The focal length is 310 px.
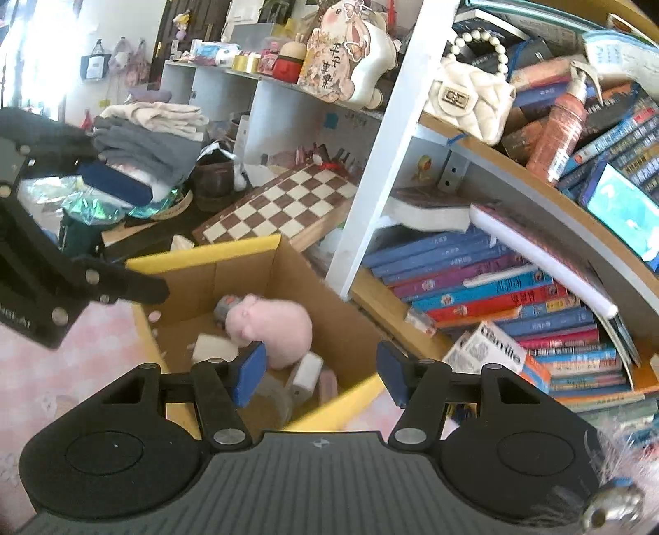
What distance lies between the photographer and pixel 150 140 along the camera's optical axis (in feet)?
1.404

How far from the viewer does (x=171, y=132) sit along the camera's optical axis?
0.460 m

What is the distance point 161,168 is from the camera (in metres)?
0.461

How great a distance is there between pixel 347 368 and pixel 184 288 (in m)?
0.227

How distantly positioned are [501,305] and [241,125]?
29.83 inches

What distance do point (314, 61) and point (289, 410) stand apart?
49.9 centimetres

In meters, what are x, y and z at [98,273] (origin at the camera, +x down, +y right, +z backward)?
(-0.001, -0.096, -0.109)

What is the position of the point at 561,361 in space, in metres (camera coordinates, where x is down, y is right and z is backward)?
(0.125, 0.346, -0.326)

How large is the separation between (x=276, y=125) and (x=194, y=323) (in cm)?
54.0

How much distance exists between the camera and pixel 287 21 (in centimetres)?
75.0

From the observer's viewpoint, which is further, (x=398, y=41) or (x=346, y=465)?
(x=398, y=41)

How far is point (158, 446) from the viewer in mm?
48

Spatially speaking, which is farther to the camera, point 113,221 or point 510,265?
point 113,221

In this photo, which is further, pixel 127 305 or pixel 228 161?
pixel 228 161

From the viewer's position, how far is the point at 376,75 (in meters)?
0.369

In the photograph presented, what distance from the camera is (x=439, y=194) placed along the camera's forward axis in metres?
0.532

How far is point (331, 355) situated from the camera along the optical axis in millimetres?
386

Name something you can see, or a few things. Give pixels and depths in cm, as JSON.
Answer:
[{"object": "box", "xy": [206, 255], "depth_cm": 35.2}, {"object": "charger", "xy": [307, 373], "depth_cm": 33.8}, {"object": "plush", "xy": [276, 329], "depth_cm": 33.2}]
